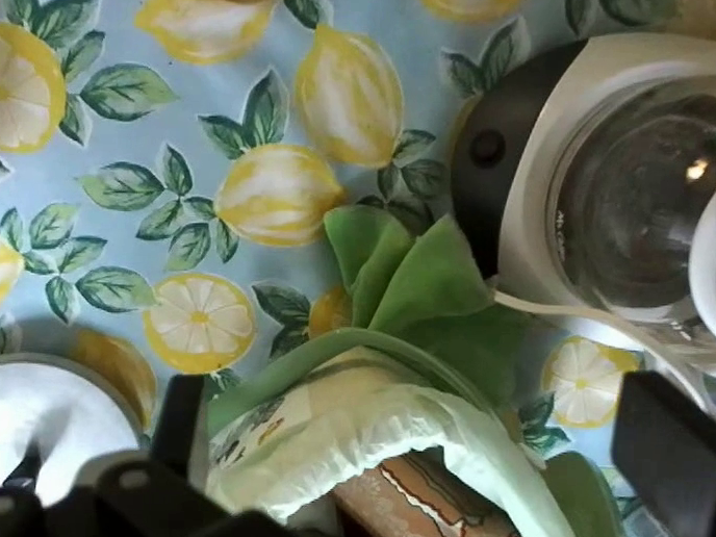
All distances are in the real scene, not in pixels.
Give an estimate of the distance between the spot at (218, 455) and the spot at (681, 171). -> roughly 302 millimetres
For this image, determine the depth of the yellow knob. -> There isn't a yellow knob in this view.
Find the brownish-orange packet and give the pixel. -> (423, 522)
